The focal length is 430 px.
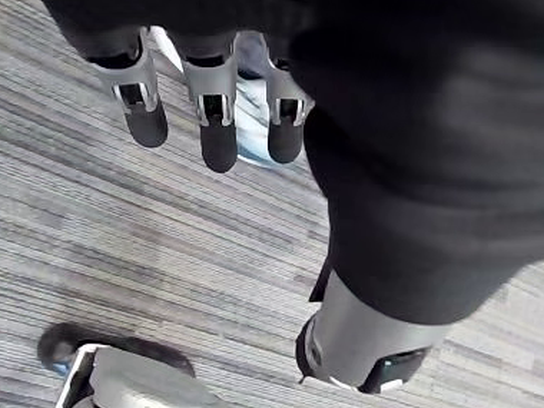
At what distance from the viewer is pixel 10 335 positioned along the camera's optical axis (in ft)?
1.704

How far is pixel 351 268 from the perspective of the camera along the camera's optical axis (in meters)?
0.098

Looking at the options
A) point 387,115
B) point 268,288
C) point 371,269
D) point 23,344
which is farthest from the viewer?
point 268,288

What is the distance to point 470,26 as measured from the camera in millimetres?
55

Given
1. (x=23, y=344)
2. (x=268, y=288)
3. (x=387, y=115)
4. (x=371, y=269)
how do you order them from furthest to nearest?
(x=268, y=288) → (x=23, y=344) → (x=371, y=269) → (x=387, y=115)

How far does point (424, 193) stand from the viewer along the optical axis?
0.240ft

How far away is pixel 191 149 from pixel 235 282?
20.1 centimetres

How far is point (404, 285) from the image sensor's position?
0.306 ft

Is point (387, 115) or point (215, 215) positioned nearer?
point (387, 115)

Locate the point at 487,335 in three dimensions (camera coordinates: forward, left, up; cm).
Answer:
(82.0, -40.8, -25.1)

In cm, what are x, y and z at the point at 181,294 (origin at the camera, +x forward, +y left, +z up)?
(59.6, 12.7, -12.6)

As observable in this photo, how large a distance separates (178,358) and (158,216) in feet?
0.644

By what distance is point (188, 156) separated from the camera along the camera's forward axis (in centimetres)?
61.3

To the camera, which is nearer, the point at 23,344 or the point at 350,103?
the point at 350,103

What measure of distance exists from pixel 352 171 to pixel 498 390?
92.8 cm

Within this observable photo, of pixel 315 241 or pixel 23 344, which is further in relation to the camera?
pixel 315 241

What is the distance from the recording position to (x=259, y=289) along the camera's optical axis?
64.1cm

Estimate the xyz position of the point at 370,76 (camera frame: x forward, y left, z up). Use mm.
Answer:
(64, -14, 18)

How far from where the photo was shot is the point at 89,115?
1.859ft

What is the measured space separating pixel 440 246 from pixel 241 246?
22.10 inches

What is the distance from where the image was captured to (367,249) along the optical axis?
0.089 metres

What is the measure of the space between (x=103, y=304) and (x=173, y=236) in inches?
4.89

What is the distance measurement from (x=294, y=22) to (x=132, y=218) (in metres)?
0.541
